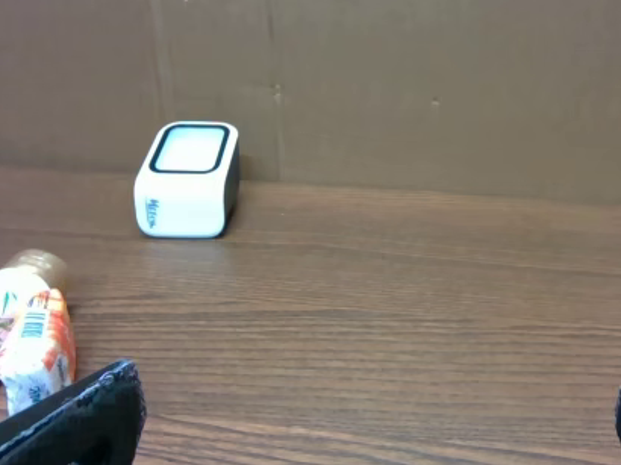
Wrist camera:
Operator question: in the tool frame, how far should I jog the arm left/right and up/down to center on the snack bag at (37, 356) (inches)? Left by 7.8 in and down by 4.8 in
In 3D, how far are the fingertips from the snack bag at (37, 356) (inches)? About 10.8 in
